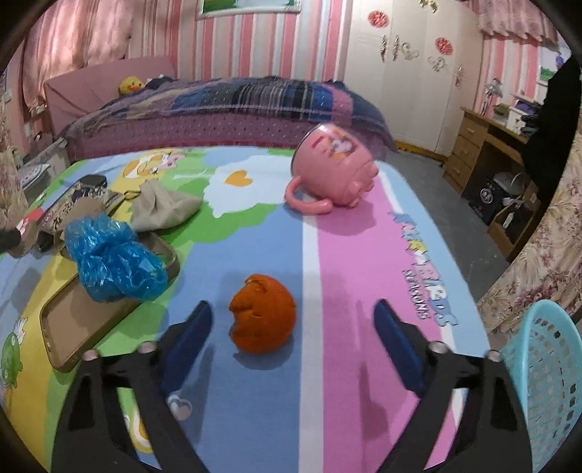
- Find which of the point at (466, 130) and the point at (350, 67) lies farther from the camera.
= point at (350, 67)
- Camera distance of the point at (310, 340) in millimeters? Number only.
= 129
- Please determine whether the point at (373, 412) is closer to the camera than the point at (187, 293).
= Yes.
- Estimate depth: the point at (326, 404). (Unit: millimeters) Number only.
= 100
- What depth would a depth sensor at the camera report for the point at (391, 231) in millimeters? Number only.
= 209
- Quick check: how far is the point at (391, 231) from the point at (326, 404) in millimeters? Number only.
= 169
